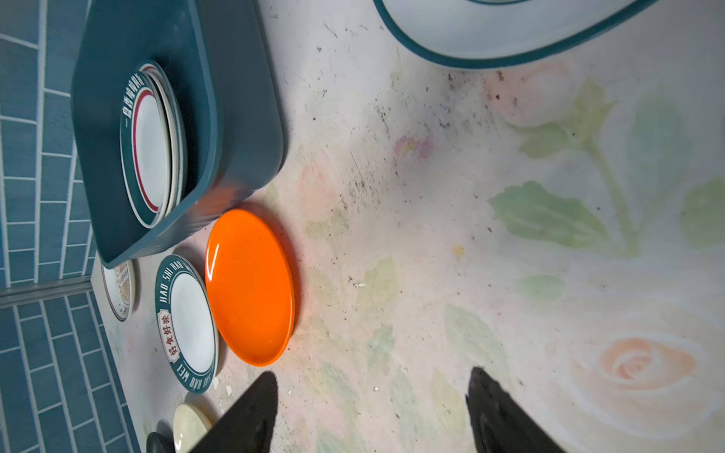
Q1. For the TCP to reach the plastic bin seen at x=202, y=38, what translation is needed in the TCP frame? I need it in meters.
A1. Left: 0.105 m, up: 0.121 m, forward: 0.140 m.

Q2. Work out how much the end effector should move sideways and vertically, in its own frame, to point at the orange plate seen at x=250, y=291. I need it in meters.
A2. Left: 0.127 m, down: 0.089 m.

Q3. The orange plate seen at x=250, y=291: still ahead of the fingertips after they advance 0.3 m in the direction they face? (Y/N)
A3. N.

